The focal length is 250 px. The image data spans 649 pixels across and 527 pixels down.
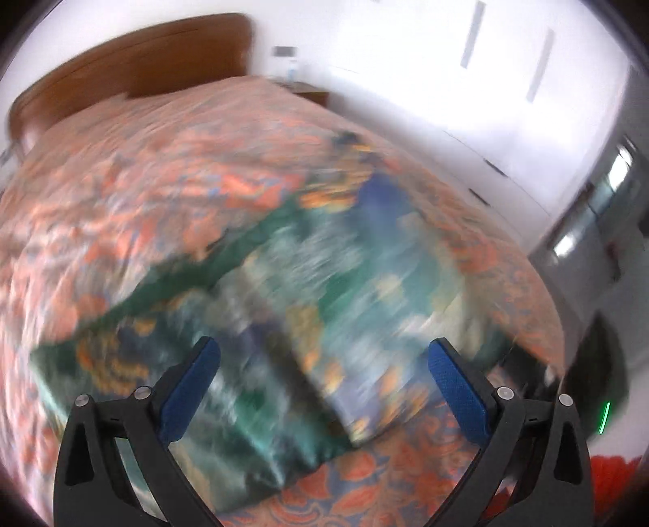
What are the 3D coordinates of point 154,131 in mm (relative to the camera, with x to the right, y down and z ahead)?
(-626, -511, 672)

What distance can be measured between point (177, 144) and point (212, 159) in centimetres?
23.7

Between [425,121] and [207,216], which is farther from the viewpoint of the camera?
[425,121]

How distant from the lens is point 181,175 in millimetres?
474

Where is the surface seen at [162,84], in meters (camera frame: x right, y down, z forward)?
(-1.008, -1.159, 0.996)

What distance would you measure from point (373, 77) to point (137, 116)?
5.185 feet

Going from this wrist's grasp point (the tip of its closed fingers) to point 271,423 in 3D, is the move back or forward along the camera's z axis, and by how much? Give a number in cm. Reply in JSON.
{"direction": "forward", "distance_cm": 6.2}

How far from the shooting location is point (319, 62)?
160.2 cm

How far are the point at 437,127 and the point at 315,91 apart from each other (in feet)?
2.94

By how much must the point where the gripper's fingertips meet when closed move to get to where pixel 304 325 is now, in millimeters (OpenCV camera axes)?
(-18, 26, 130)

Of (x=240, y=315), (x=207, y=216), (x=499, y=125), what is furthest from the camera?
(x=499, y=125)

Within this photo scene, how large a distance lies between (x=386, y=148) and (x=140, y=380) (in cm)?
75.5

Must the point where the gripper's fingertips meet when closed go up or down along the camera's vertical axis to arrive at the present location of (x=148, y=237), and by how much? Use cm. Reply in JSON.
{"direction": "up", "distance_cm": 8.9}

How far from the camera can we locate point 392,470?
0.686ft

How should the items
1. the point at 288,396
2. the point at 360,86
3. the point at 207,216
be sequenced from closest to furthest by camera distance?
1. the point at 288,396
2. the point at 207,216
3. the point at 360,86

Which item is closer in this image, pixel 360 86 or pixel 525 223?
pixel 525 223

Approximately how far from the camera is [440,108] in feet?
3.82

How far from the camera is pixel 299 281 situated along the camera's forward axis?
0.961 feet

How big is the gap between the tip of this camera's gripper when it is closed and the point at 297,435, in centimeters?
13.8

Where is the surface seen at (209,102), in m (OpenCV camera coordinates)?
(-0.516, -0.762, 0.876)

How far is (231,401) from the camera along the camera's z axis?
19.6cm

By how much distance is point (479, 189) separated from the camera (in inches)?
47.77

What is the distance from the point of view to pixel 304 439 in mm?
195

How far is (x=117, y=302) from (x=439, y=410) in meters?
0.49

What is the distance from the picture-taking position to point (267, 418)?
19.4 cm

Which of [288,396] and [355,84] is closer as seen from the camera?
[288,396]

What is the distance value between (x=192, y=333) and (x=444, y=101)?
1642 mm
